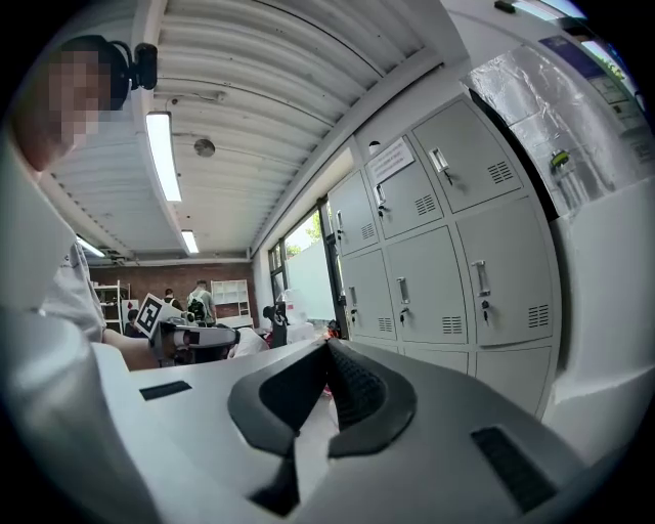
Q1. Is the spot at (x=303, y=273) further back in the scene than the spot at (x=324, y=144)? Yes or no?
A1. Yes.

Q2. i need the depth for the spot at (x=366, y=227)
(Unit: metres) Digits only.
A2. 0.74

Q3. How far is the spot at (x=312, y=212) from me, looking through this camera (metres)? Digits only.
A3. 2.51

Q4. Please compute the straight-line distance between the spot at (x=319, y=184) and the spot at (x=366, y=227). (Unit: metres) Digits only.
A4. 1.51

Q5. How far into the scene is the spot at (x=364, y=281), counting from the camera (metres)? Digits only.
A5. 0.76

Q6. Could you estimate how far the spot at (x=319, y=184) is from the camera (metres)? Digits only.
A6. 1.93

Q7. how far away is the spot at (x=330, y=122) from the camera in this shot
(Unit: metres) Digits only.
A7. 1.33

